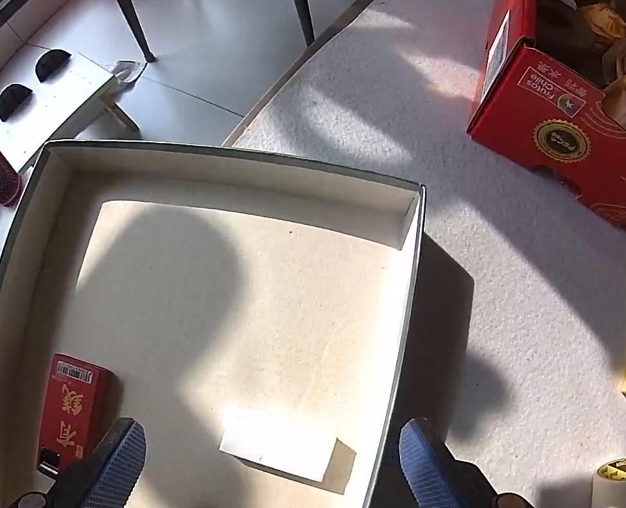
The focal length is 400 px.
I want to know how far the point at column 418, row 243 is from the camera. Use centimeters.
I'd say 17.1 centimeters.
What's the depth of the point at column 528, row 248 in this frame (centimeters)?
I'd say 21.4 centimeters.
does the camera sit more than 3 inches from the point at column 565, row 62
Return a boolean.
true
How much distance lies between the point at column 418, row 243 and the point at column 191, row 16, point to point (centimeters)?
I get 115.0 centimeters.
